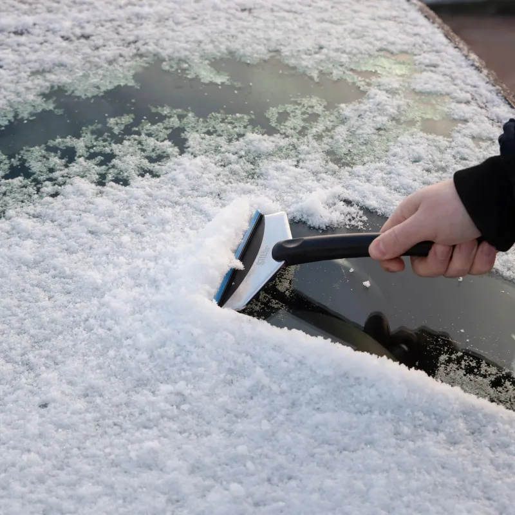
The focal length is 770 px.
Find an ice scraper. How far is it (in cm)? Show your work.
Position in the image: (286, 252)
Edges: (224, 277), (430, 242)
Size in pixels = √((430 - 224)² + (277 - 242)²) = 209 px
Actual size ≈ 18.5 cm
Distance from the camera = focal length × actual size / size in pixels = 770 × 18.5 / 209 = 68.2 cm
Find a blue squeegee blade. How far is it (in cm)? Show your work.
Position in the image: (238, 254)
Edges: (215, 302), (259, 211)
Size in pixels = √((259 - 215)² + (302 - 211)²) = 101 px
Actual size ≈ 9.2 cm
Distance from the camera = focal length × actual size / size in pixels = 770 × 9.2 / 101 = 70.1 cm
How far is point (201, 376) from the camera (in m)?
0.622
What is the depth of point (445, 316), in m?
0.671
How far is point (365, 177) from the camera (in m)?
0.798
